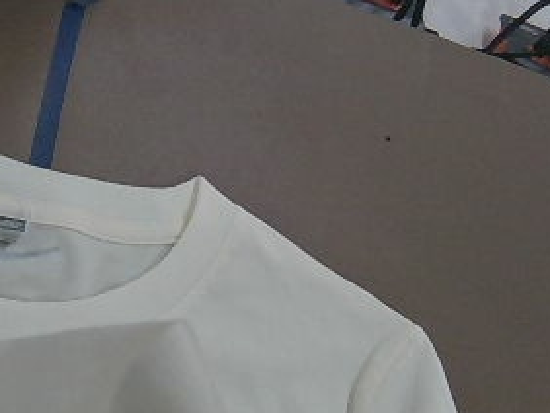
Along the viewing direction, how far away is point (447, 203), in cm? 51.7
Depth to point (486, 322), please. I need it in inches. 19.8
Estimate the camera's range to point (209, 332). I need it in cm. 42.5
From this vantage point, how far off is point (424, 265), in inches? 19.5
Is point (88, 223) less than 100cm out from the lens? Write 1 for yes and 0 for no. 1
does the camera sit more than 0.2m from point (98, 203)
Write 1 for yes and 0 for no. 1
